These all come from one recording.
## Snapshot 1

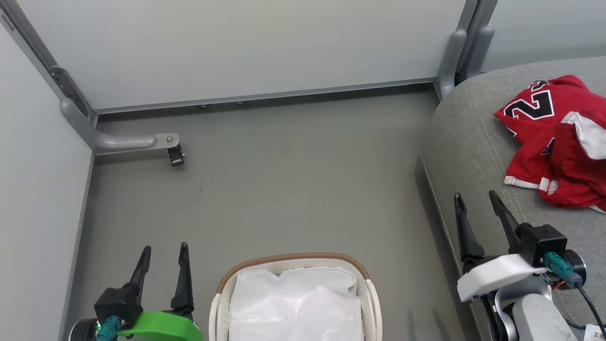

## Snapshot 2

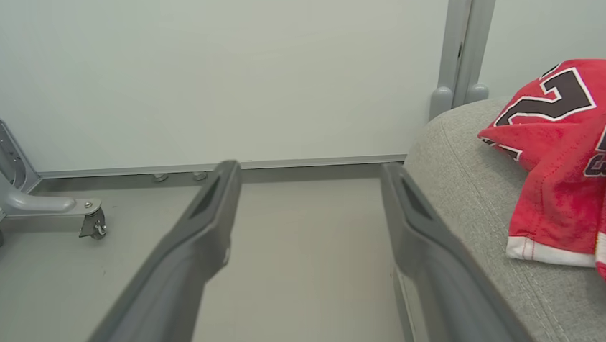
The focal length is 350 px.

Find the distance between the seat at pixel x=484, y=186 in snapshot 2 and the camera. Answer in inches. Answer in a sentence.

Along the camera's viewing axis, the seat at pixel x=484, y=186 in snapshot 2 is 12.7 inches out.

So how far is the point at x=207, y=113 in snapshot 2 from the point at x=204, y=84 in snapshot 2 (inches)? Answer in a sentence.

The Euclidean distance from the point at x=207, y=113 in snapshot 2 to the point at x=204, y=84 in snapshot 2 measures 2.6 inches.

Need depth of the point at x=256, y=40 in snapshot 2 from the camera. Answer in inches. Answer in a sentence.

The point at x=256, y=40 in snapshot 2 sits 25.1 inches from the camera.

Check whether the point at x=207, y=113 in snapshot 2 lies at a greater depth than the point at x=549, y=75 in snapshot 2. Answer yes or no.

yes

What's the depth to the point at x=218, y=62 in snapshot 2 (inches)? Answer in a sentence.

The image puts the point at x=218, y=62 in snapshot 2 at a depth of 26.2 inches.

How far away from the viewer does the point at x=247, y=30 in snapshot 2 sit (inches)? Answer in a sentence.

The point at x=247, y=30 in snapshot 2 has a depth from the camera of 24.7 inches.

